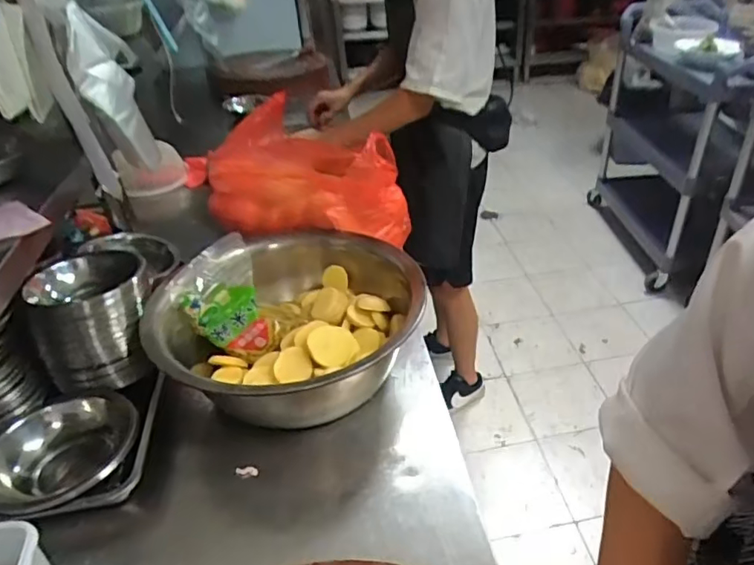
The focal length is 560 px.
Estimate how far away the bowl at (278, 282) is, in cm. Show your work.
Edge pixels: (140, 320), (422, 320)
Actual span ~ 44.5 cm
Span in pixels = 422 - 140 = 282 px
Distance = focal length * actual span / span in pixels = 560 * 44.5 / 282 = 88.4 cm
